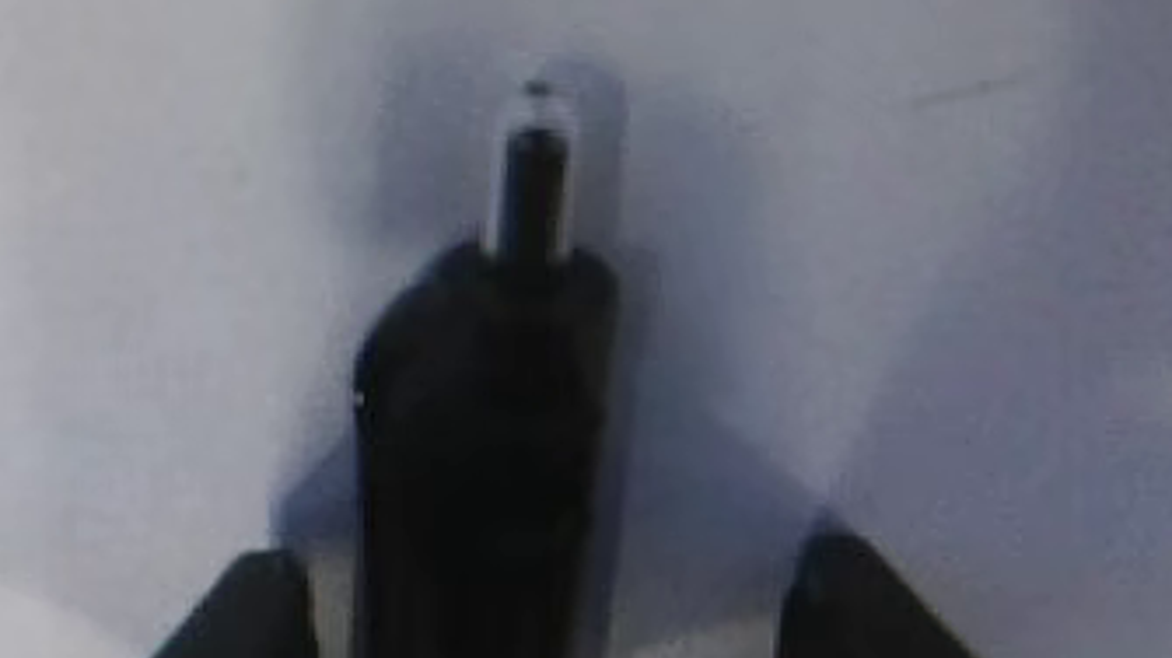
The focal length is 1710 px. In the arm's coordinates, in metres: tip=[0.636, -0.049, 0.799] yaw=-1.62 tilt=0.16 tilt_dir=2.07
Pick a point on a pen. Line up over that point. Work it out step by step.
Pen: at (481, 383)
Going straight down, the gripper lands at: (536, 599)
Gap right in the picture ≈ -0.002 m
Gap up in the picture ≈ 0.024 m
Picture right, in the arm's axes = (cos(yaw), sin(yaw)) = (cos(-1.62), sin(-1.62)) = (-0.049, -0.999)
Picture up, in the arm's axes = (-sin(yaw), cos(yaw)) = (0.999, -0.049)
Move = gap right × picture right + gap up × picture up = -0.002 × (-0.049, -0.999) + 0.024 × (0.999, -0.049) = (0.024, 0.001) m
New position = tip + move = (0.636, -0.049) + (0.024, 0.001) = (0.660, -0.048) m
Length of the move = √(0.024² + 0.001²) = 0.024 m
Lined up before moving (within 0.02 m)? 0.024 ≥ 0.02, so no
